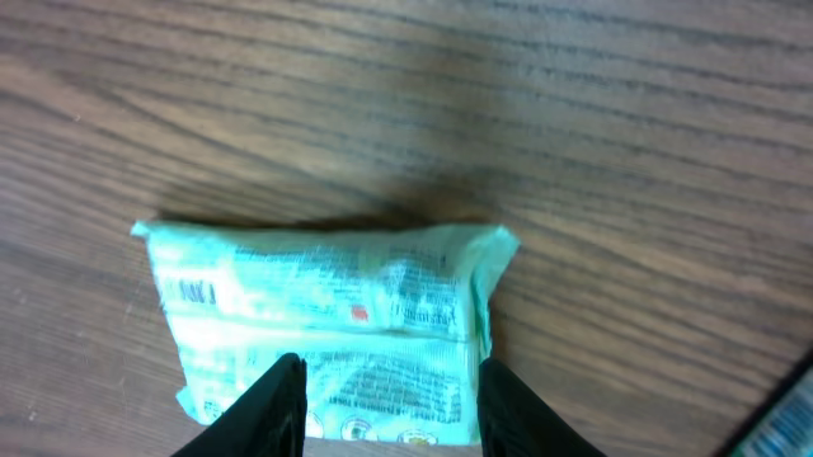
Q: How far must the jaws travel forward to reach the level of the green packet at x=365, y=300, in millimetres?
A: About 34 millimetres, forward only.
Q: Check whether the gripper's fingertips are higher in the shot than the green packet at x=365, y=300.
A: No.
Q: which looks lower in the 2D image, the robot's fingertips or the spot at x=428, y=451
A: In the 2D image, the spot at x=428, y=451 appears lower than the robot's fingertips.
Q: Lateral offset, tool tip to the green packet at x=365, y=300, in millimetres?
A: 11 millimetres left, roughly.
